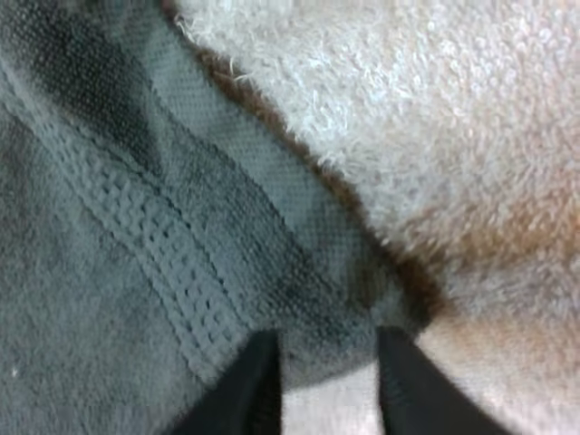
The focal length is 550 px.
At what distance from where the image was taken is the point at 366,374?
13.3cm

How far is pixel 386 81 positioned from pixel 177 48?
0.05 m

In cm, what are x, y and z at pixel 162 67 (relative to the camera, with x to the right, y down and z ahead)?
(-3.6, -4.2, 14.8)

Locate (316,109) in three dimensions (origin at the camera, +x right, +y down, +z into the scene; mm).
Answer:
(5, -31, 146)

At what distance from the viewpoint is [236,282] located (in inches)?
5.81

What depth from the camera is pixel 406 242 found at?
143 millimetres

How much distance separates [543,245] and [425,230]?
27 millimetres

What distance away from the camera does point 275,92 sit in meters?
0.15

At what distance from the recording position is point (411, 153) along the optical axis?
13.6cm

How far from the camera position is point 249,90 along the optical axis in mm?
155

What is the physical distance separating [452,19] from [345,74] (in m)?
0.03

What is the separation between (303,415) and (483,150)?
0.08 metres

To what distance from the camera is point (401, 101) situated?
0.13 meters

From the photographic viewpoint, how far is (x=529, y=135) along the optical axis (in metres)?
0.12

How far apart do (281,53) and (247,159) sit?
31 millimetres

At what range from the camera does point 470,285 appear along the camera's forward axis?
0.452ft

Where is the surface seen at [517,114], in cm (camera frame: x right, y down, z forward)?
(4.8, -2.4, 12.0)

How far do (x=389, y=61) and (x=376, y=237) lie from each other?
43 mm
